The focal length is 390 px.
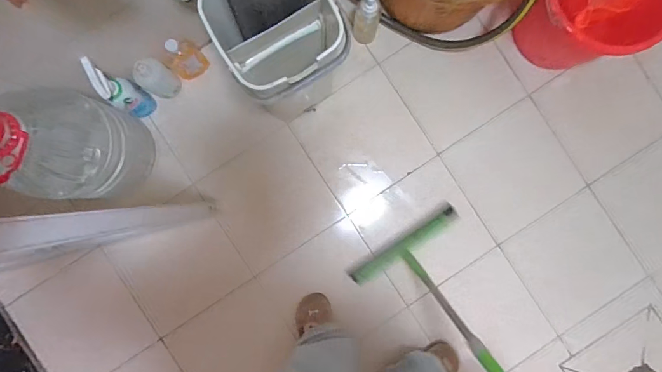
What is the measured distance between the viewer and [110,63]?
906mm

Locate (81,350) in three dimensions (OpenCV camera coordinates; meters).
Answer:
(-0.686, 0.451, 1.078)

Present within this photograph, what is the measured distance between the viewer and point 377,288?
104.6 centimetres

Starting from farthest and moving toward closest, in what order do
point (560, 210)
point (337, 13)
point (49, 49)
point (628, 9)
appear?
1. point (560, 210)
2. point (628, 9)
3. point (49, 49)
4. point (337, 13)

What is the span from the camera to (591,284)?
105.3cm

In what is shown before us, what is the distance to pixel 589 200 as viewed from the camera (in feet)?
3.48

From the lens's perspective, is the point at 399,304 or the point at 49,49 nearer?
the point at 49,49

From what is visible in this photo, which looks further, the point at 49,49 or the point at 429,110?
the point at 429,110

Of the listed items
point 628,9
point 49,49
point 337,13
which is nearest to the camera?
point 337,13

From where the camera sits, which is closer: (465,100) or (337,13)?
(337,13)

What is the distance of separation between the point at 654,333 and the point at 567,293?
267 mm

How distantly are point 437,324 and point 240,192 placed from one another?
0.67 metres

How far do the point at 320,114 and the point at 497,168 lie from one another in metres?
0.53

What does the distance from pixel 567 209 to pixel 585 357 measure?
1.334ft

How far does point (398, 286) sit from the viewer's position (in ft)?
3.45

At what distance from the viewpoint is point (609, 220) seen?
1.05 m

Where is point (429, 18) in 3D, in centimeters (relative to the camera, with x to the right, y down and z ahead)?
(23.6, -40.1, 91.8)

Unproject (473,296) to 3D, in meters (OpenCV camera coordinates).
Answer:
(0.385, 0.299, 1.039)

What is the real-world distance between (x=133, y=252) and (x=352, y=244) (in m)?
0.61

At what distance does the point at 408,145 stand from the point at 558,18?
0.44 meters

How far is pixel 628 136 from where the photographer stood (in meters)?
1.08

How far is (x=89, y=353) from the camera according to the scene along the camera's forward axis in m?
1.08

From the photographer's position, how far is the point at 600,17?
3.071ft
